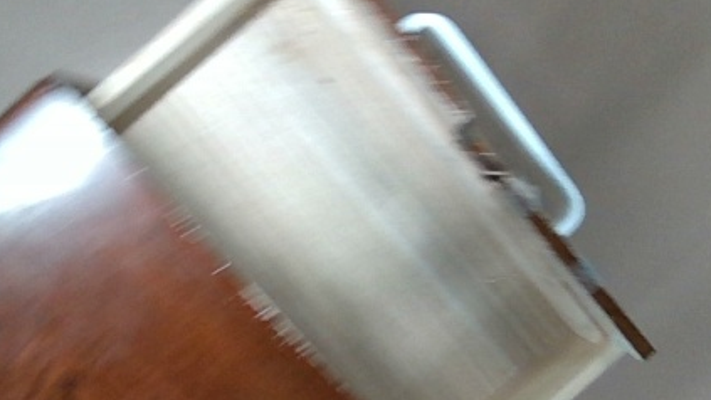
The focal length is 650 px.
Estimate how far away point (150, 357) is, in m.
0.33
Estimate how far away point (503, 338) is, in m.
0.45
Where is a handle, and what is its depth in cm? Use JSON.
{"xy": [511, 135], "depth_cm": 43.0}
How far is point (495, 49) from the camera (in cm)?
53.3
